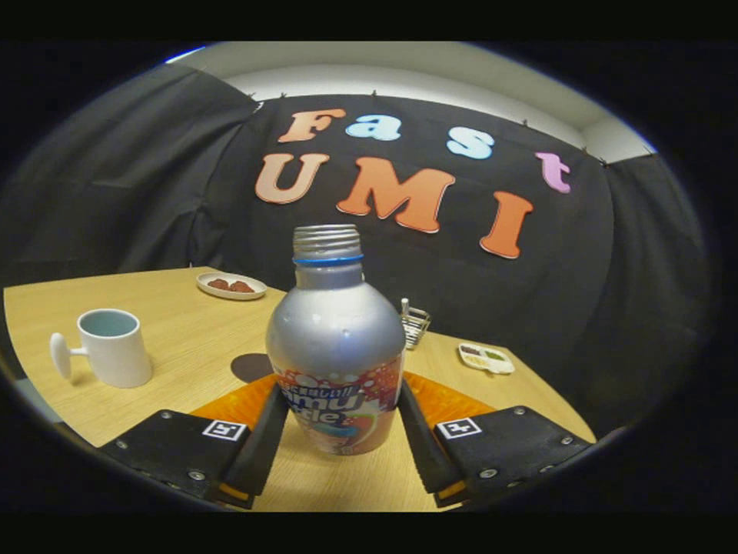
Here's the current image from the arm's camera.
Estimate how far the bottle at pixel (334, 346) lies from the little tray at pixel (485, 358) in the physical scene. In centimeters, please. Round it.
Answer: 70 centimeters
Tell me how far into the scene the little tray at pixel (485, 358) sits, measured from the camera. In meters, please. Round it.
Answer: 0.65 meters
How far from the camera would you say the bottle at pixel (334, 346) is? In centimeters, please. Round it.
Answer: 9 centimeters
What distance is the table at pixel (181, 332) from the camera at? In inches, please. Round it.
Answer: 14 inches
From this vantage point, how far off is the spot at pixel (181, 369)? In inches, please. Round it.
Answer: 10 inches
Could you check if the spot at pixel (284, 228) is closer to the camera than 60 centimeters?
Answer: no
